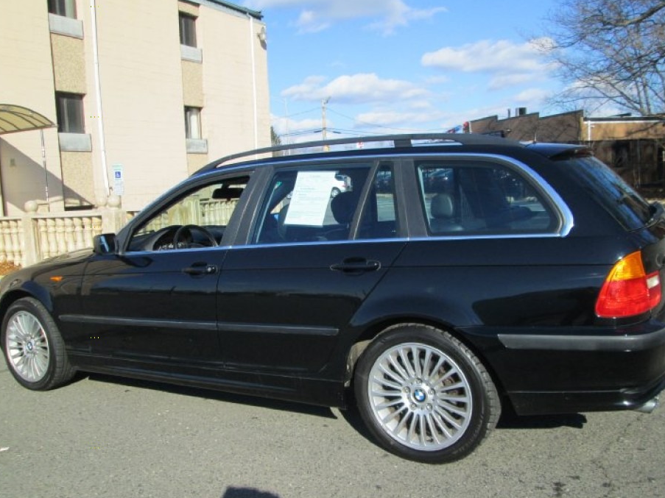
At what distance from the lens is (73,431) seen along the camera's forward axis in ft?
13.1

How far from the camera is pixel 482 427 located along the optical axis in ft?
10.5

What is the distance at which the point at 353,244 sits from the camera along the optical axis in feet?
11.7

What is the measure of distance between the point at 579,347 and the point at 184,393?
2960 mm

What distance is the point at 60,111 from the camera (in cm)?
1655

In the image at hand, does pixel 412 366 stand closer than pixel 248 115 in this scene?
Yes

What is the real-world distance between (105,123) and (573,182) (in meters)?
16.8

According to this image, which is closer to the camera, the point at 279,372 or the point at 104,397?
the point at 279,372

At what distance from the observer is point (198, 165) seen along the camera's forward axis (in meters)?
21.4

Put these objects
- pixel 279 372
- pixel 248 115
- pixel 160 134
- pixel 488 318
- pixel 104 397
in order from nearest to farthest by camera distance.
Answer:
pixel 488 318, pixel 279 372, pixel 104 397, pixel 160 134, pixel 248 115

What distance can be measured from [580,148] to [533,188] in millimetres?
680

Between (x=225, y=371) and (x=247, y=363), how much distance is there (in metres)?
0.21

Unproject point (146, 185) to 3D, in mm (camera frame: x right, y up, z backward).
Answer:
(-5984, 2041, -19282)

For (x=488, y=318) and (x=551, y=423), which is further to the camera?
(x=551, y=423)

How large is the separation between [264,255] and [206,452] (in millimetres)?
1240

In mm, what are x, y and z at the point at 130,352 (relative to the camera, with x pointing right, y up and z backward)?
(-1446, -744, -4277)

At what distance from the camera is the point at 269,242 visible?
12.6ft

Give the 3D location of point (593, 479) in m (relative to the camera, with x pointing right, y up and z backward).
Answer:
(1.34, -1.19, -3.11)

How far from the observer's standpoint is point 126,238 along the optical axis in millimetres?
4408

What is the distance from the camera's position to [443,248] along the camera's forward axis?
3.32 meters

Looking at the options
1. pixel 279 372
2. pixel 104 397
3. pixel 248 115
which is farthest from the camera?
pixel 248 115

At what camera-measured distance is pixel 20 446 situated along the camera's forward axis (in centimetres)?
379

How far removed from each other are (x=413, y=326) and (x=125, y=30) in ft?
58.6
